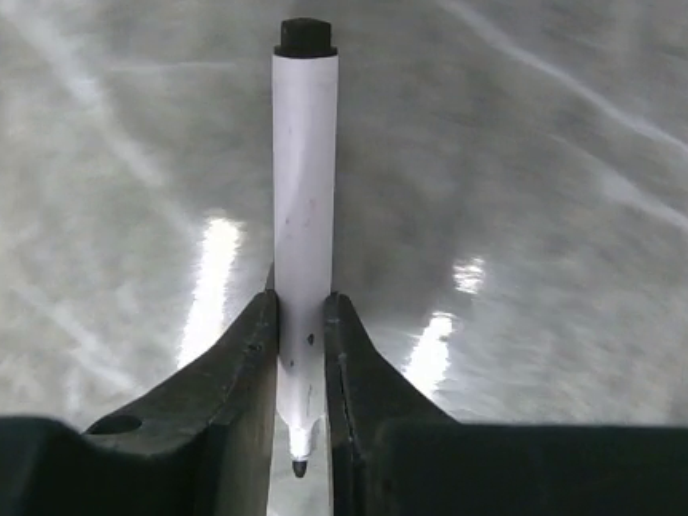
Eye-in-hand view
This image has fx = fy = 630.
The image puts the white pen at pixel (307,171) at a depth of 4.9 in.
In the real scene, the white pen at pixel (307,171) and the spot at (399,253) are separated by 1.3 in, point to point.
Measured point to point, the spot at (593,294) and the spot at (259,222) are 3.1 in apart.
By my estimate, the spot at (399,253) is 5.7 in from the camera.
